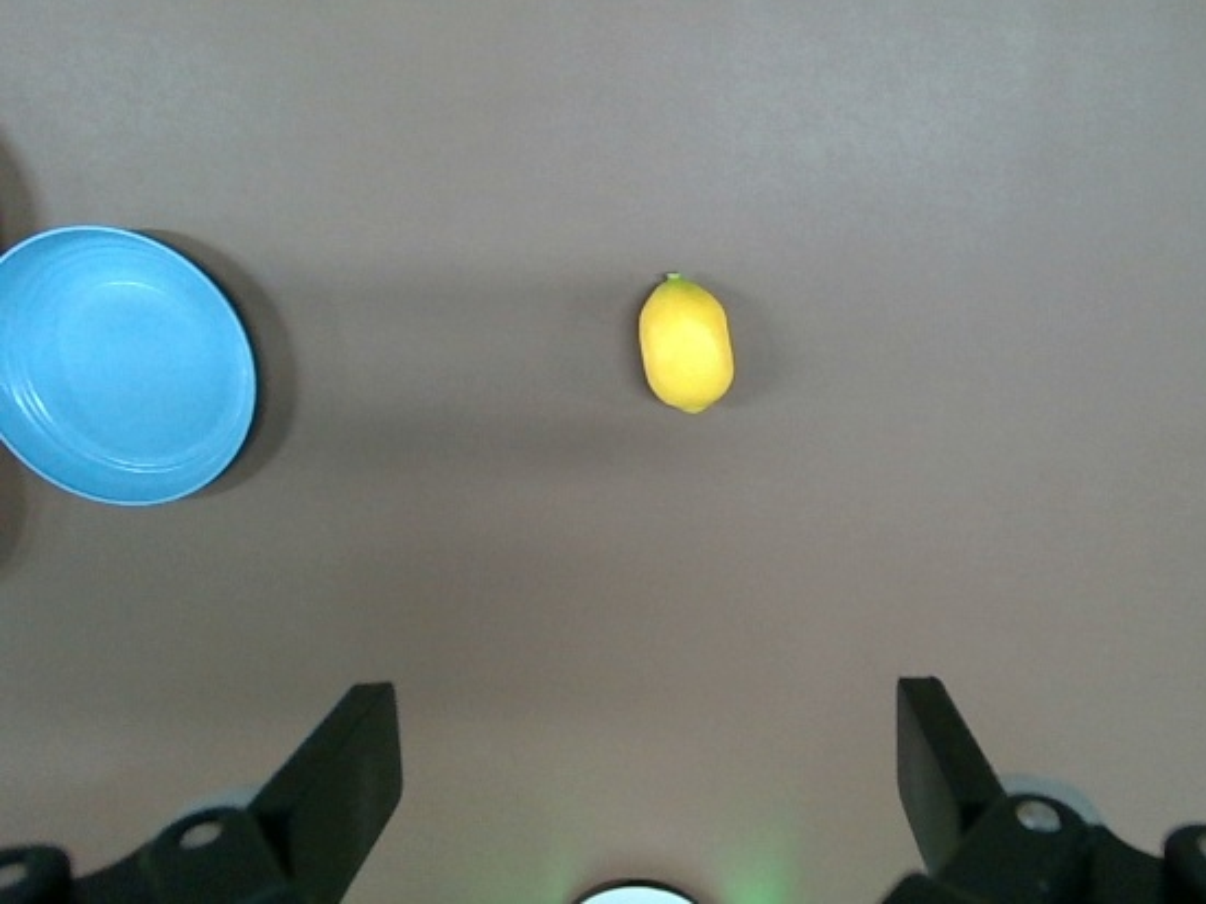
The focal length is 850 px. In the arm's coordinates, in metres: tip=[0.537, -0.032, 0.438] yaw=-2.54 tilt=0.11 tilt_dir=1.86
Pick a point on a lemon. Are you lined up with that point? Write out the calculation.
Lemon: at (683, 329)
Spot straight below the gripper: (703, 340)
Gap right in the image ~ -0.013 m
Gap up in the image ~ 0.006 m
Image right, in the arm's axes = (cos(yaw), sin(yaw)) = (cos(-2.54), sin(-2.54)) = (-0.824, -0.566)
Image up, in the arm's axes = (-sin(yaw), cos(yaw)) = (0.566, -0.824)
Move = gap right * image right + gap up * image up = -0.013 * (-0.824, -0.566) + 0.006 * (0.566, -0.824) = (0.014, 0.002) m
New position = tip + move = (0.537, -0.032) + (0.014, 0.002) = (0.551, -0.030) m
Distance to move = sqrt(0.014**2 + 0.002**2) = 0.014 m
Lined up (within 0.02 m)? 0.014 < 0.02, so yes
